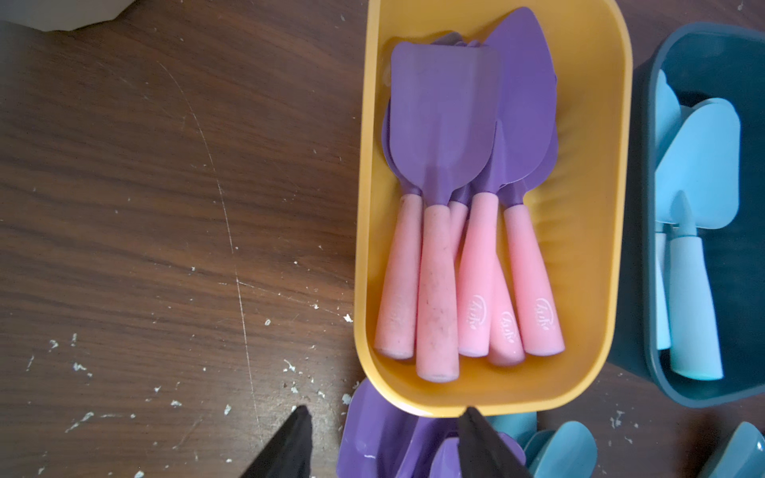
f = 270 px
Input: gripper pushed 20 centimetres where it points... still short of the yellow storage box at (x=363, y=206)?
Output: no
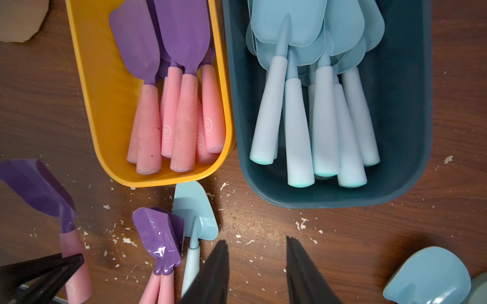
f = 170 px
Input: gripper pushed 5 centimetres where it points... still short of the blue box at (x=411, y=131)?
Output: yes
